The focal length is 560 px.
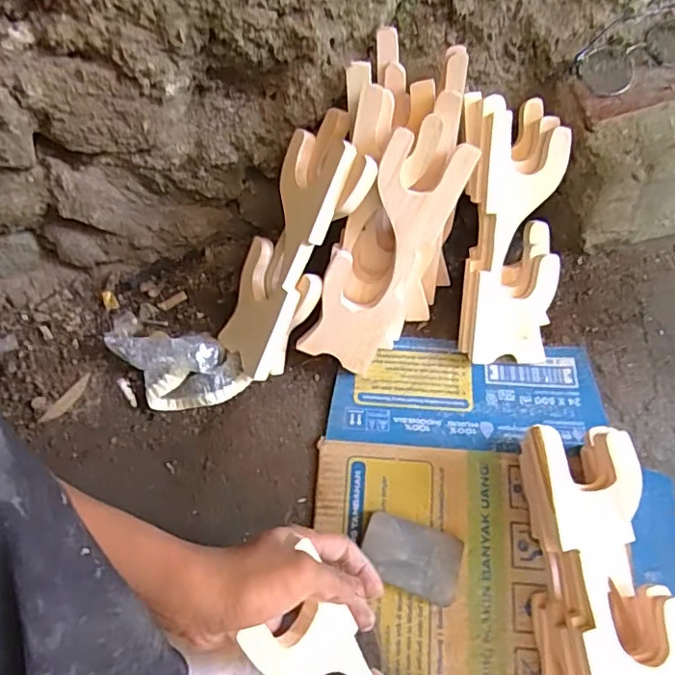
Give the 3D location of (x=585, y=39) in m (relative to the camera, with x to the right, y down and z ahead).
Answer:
(0.215, -0.257, 0.481)

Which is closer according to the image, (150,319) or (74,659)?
(74,659)

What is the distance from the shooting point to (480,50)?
1.574ft

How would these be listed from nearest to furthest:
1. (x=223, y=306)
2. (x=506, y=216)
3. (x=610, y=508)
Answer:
(x=610, y=508) → (x=506, y=216) → (x=223, y=306)

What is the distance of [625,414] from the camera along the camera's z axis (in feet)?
1.709

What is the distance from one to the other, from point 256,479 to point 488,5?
0.455 metres

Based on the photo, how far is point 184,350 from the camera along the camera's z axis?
0.532 m

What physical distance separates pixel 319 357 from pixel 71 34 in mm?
331

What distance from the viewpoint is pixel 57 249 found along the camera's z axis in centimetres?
57.3

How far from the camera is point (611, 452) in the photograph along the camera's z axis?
0.428 metres

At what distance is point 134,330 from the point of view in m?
0.573

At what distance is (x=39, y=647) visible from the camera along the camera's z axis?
208 mm

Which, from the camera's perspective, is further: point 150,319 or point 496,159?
point 150,319

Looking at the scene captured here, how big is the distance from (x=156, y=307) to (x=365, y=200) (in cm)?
24.7

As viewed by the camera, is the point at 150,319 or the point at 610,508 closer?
the point at 610,508

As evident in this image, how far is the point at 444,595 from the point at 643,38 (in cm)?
50.3

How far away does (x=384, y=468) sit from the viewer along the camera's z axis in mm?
503

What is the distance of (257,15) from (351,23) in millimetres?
81

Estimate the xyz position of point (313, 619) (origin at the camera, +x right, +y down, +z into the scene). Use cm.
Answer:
(-1.5, 17.9, 35.9)

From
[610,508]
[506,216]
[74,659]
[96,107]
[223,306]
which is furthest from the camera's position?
[223,306]

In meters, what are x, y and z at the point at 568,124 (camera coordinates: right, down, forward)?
(0.199, -0.184, 0.481)

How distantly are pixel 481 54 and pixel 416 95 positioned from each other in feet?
0.260

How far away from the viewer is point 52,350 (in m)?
0.562
